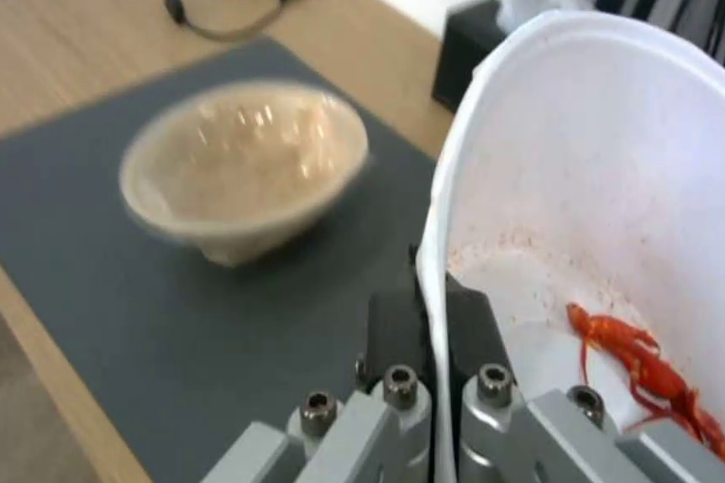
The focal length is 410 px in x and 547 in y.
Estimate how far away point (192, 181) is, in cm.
36.8
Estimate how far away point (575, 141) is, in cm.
19.7
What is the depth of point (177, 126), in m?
0.366
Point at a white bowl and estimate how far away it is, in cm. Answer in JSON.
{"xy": [242, 165], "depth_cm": 40.7}
